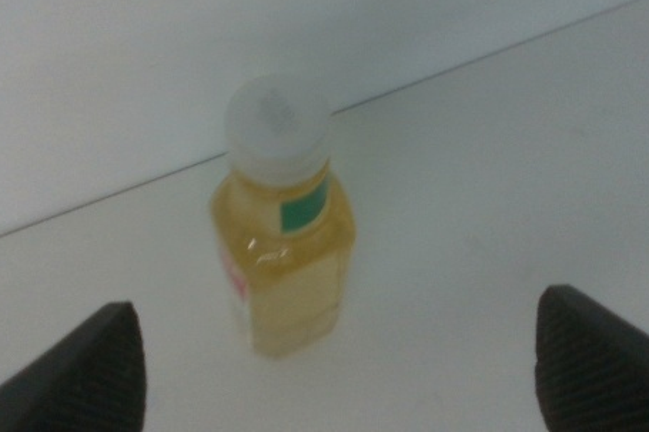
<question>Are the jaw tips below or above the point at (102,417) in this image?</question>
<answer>The jaw tips appear above the point at (102,417) in the image.</answer>
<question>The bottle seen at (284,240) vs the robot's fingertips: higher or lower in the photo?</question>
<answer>In the photo, the bottle seen at (284,240) appears higher than the robot's fingertips.</answer>
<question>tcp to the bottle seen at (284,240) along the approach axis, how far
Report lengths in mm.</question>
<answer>Still 163 mm.</answer>
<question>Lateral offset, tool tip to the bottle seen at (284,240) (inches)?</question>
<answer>0.9 in left, approximately.</answer>
